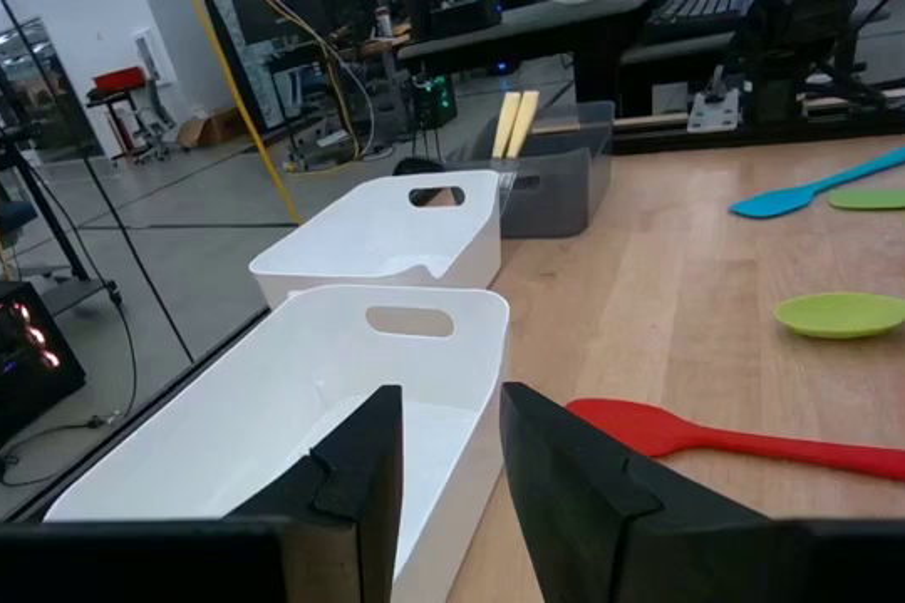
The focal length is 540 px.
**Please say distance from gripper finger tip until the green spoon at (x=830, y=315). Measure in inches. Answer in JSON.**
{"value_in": 12.4}

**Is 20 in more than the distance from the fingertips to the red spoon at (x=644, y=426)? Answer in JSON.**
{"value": true}

